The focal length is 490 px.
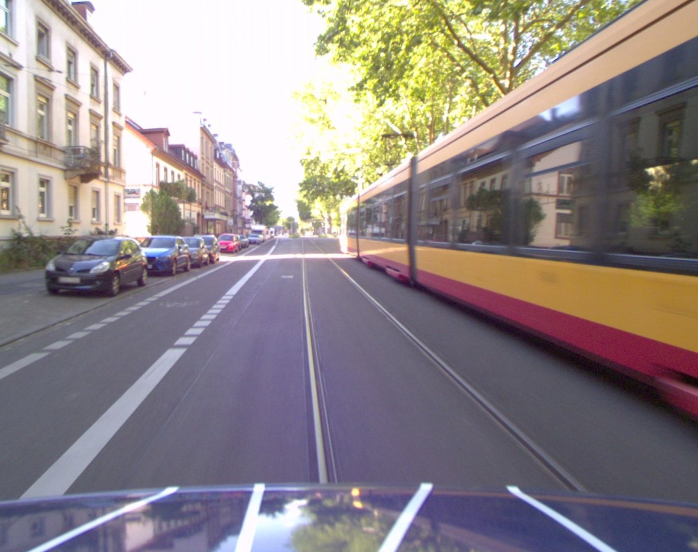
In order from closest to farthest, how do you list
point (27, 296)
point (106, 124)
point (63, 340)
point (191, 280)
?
point (63, 340) < point (27, 296) < point (191, 280) < point (106, 124)

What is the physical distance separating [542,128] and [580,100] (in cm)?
88

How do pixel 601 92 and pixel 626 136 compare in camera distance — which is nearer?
pixel 626 136

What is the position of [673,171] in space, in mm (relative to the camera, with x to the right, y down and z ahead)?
(2215, -756, 3910)

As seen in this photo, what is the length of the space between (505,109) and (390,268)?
844 centimetres

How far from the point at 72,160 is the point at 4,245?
7.81 m

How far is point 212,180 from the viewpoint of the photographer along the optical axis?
6394cm

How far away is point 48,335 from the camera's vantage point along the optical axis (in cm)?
784

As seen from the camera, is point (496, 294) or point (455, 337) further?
point (455, 337)

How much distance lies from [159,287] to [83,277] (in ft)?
13.8

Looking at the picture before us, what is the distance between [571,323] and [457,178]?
396 cm

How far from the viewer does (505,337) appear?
23.1 feet

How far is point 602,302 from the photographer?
468 centimetres

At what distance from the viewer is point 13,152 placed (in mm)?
16629

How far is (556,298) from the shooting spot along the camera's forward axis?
5434mm

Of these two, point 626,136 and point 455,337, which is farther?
point 455,337

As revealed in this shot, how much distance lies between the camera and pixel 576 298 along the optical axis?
507cm

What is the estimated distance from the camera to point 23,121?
56.8 ft

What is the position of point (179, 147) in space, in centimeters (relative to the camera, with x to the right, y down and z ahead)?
(-1773, -1322, 4787)

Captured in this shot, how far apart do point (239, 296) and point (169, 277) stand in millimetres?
6584

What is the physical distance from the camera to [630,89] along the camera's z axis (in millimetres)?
4280

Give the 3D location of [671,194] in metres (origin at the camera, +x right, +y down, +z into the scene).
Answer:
(2.14, -0.59, 3.83)

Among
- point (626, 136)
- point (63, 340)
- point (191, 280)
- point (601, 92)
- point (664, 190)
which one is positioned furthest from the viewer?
point (191, 280)
